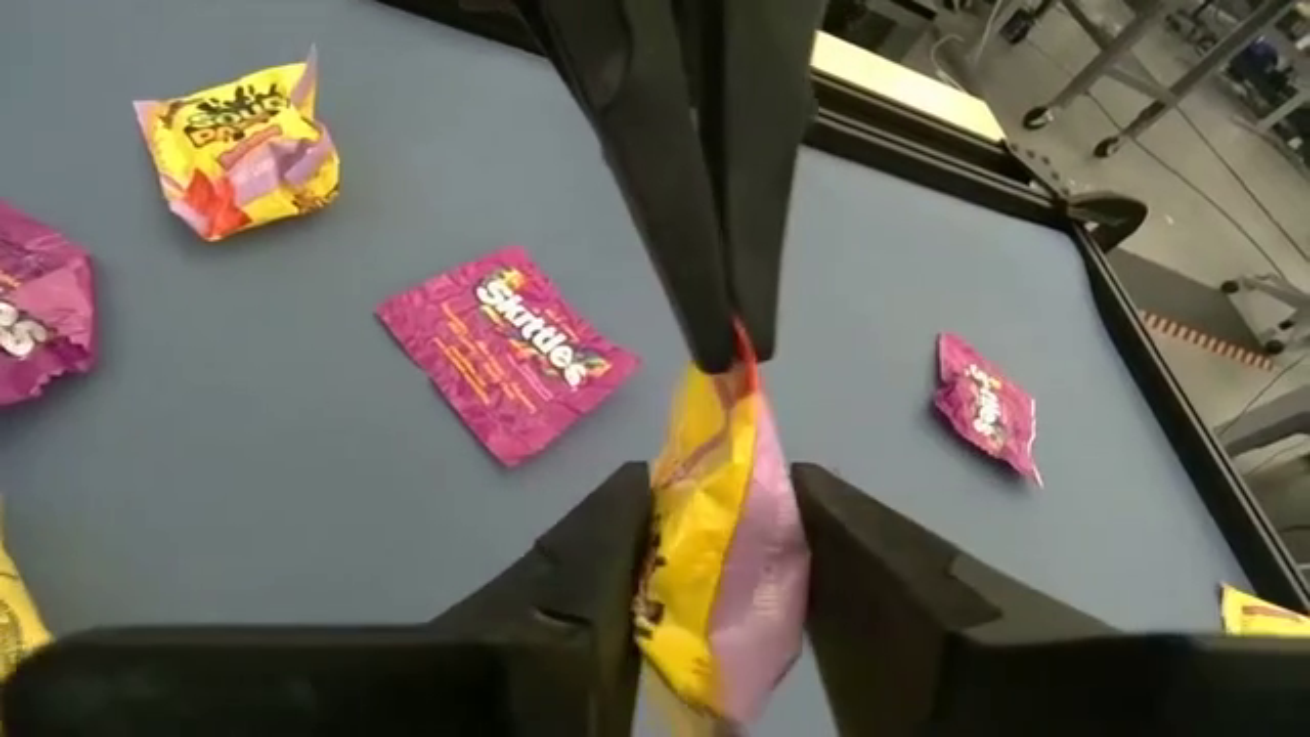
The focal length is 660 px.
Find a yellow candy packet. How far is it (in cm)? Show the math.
Location: (248, 162)
Opposite edges: (160, 175), (323, 127)
Size in pixels = √((323 − 160)² + (175 − 127)²) = 170 px
Real size ≈ 6.0 cm
Distance = focal length × real size ÷ size in pixels = 660 × 6.0 ÷ 170 = 23.3 cm
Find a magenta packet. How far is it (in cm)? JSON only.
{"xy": [525, 369], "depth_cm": 26.1}
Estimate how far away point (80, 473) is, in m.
0.18
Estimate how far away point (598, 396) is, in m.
0.27
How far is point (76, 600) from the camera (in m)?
0.17
